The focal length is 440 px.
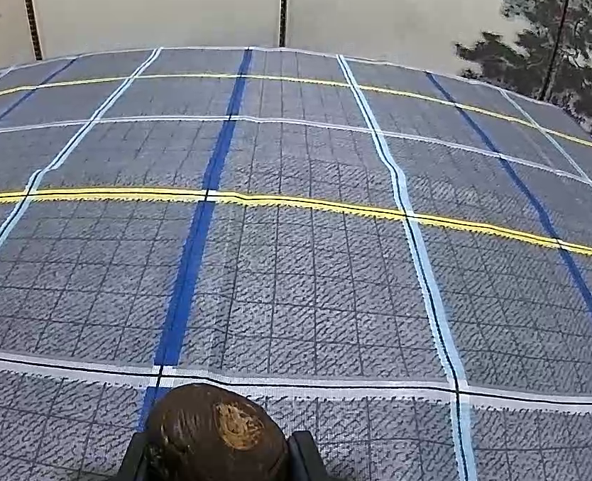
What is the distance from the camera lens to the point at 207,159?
252mm

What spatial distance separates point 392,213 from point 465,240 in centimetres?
4.1

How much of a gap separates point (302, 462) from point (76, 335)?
99 millimetres

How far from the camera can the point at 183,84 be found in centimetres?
36.6

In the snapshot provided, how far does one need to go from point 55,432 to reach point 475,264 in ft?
0.64

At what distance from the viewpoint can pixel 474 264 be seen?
0.670 feet

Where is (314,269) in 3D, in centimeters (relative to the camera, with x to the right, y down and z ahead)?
(0.8, 1.2, 18.4)

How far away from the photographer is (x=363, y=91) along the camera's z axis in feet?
1.27

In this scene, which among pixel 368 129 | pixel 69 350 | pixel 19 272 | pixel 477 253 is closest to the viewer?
pixel 69 350

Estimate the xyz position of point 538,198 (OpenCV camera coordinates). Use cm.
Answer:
(17.2, -3.8, 27.5)

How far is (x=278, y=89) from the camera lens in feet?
1.19

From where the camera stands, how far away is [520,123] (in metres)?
0.40

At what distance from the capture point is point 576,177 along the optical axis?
32.7cm

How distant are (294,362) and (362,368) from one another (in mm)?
24

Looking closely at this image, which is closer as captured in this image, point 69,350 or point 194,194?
point 69,350

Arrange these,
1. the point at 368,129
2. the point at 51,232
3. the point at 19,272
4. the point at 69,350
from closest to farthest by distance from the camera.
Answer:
the point at 69,350, the point at 19,272, the point at 51,232, the point at 368,129

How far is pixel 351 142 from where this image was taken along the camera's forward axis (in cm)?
29.1

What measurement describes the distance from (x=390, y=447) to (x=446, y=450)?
0.02m

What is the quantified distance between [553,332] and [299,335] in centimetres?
12.1

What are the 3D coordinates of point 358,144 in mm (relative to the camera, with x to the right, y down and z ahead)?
(43, -66, 290)

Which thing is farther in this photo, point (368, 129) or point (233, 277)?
point (368, 129)

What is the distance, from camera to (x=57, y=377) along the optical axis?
129 mm

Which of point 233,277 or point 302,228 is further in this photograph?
point 302,228
